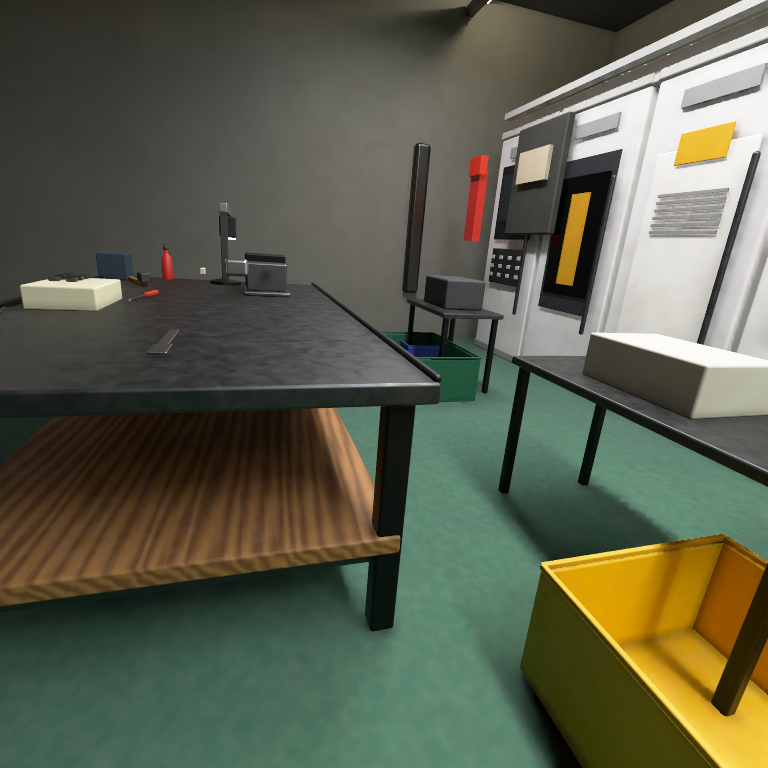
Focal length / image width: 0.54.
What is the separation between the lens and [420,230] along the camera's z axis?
556.4cm

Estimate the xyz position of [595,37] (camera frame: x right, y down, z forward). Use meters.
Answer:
(2.688, -4.403, 5.528)

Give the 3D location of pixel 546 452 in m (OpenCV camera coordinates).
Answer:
(1.032, 0.435, 2.764)

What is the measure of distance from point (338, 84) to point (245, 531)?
17.268 feet

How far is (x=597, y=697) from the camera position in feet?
3.281

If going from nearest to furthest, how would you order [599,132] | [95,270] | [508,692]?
[508,692] → [599,132] → [95,270]

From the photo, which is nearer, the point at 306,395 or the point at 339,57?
the point at 306,395

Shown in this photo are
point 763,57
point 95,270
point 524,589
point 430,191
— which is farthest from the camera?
point 430,191

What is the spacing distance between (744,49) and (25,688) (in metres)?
4.430

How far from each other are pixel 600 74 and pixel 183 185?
417.0 centimetres

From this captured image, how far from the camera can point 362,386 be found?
104.3cm

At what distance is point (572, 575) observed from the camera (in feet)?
3.981

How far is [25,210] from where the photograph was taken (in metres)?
4.464

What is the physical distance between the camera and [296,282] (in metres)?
5.431

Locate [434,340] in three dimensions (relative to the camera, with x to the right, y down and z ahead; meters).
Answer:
(0.506, -0.436, 4.358)

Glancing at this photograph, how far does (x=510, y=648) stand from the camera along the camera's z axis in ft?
4.470

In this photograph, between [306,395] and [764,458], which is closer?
[306,395]

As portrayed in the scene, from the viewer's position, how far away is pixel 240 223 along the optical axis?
16.577 ft

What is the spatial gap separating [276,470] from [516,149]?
473.1 centimetres

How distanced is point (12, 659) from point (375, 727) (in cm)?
102.2

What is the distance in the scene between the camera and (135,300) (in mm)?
1992

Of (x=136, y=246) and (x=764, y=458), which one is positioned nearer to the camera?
(x=764, y=458)

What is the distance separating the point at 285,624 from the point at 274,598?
119 mm
